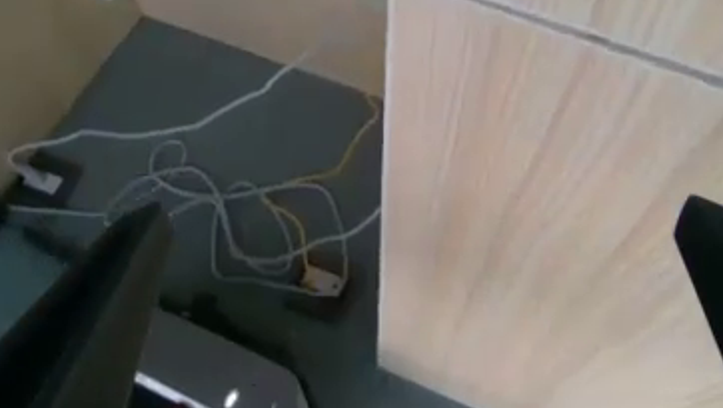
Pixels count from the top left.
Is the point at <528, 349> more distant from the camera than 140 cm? No
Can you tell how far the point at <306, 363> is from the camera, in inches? 41.7 in, roughly.
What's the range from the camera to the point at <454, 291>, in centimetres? 63.9 cm from the camera.
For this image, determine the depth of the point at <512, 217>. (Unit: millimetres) That's 481 mm.
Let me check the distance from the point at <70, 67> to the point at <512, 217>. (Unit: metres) My estimate is 1.050 m.
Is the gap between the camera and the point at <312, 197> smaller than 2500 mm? Yes
